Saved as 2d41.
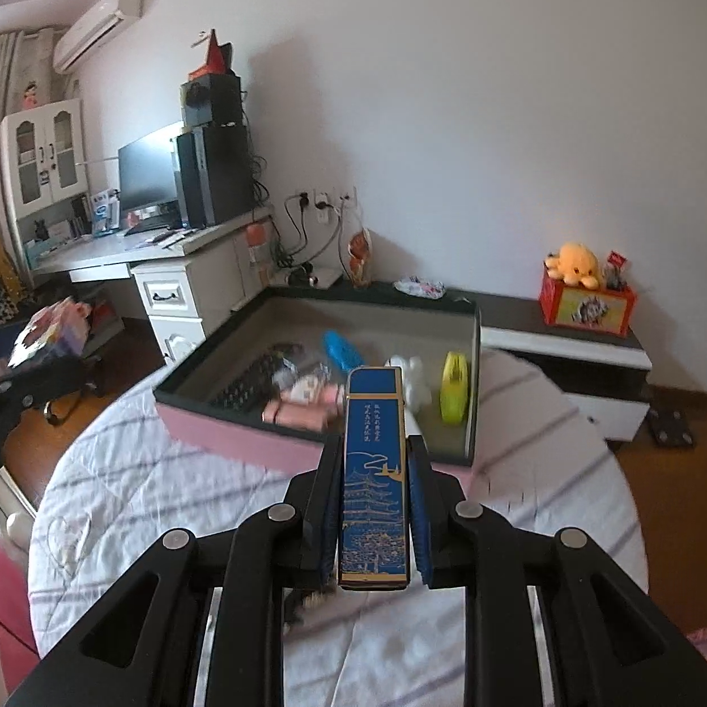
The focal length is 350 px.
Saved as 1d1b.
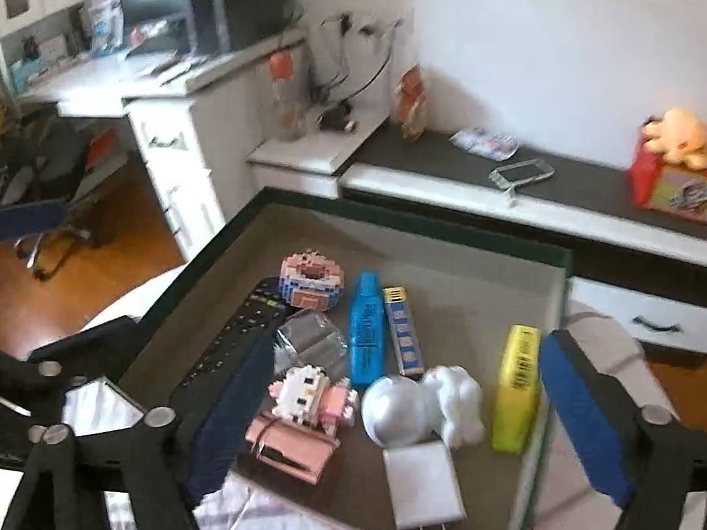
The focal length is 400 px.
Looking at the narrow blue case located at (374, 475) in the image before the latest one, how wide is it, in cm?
1.8 cm.
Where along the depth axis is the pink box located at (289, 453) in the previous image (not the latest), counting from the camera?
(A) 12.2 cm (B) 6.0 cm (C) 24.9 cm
C
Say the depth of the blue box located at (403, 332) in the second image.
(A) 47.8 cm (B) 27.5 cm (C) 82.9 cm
B
